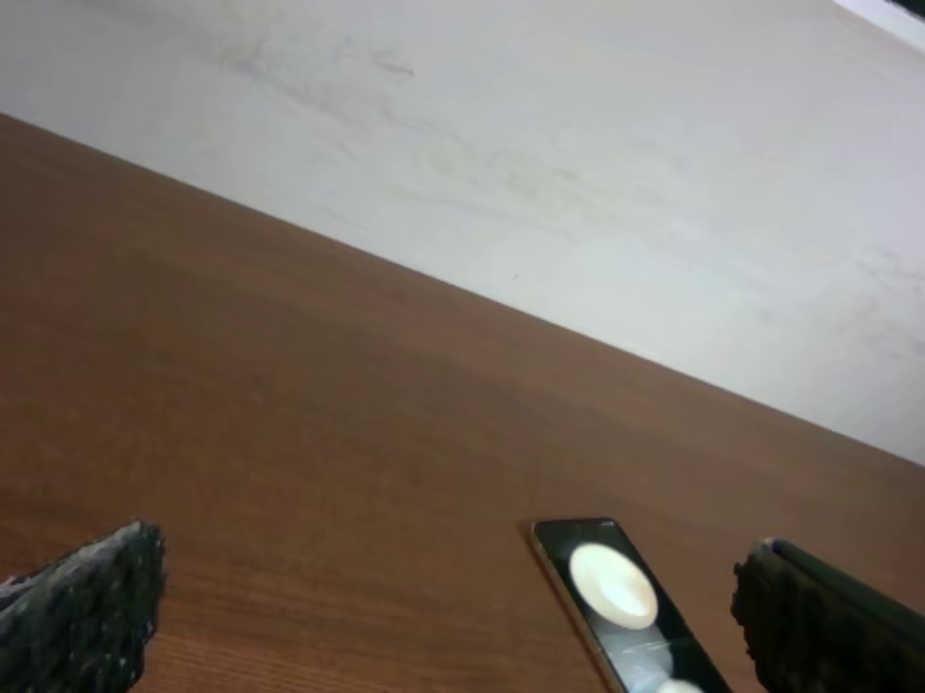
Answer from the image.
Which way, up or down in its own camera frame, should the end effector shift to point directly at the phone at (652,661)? Down.
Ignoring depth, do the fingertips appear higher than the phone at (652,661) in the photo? Yes.
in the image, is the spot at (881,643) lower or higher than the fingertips Lower.
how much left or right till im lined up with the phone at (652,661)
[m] 0.098m right.
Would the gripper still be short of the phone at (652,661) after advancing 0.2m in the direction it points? No.
